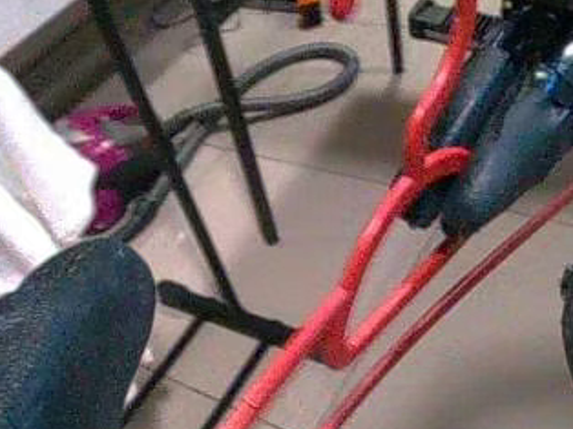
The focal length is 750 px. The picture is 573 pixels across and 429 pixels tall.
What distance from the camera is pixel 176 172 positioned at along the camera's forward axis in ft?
3.50

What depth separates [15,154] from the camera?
2.259 feet

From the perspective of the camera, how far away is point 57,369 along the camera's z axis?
0.07 meters

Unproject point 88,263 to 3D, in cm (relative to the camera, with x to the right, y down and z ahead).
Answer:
(-2.4, 0.6, 9.0)

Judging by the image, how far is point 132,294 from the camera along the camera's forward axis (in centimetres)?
9.1

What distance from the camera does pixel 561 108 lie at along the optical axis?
0.21 metres

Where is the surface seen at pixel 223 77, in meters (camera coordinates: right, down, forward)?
(-0.097, -0.212, 1.158)

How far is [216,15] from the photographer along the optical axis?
1.10 metres

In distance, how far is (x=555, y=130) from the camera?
0.21 meters

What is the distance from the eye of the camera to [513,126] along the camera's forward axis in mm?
205

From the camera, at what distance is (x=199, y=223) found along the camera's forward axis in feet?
3.68
